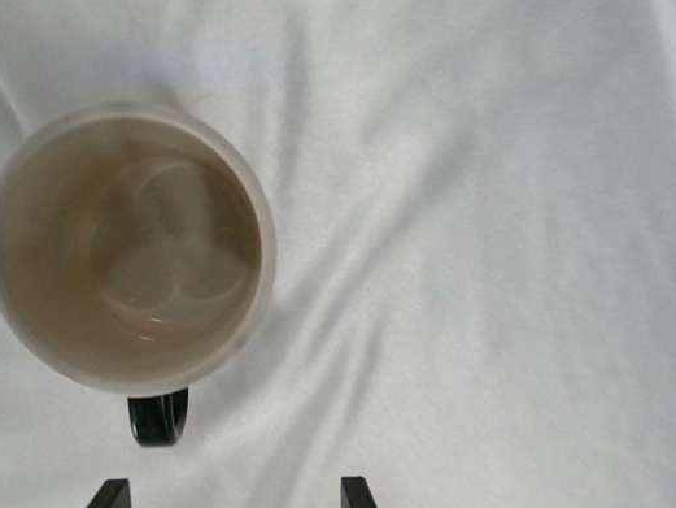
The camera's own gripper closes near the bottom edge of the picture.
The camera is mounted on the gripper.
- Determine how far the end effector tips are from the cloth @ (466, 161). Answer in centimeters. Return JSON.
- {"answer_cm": 18.6}
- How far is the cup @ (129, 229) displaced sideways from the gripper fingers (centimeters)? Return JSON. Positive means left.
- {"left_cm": 5.3}
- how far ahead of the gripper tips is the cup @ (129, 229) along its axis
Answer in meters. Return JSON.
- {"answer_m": 0.077}
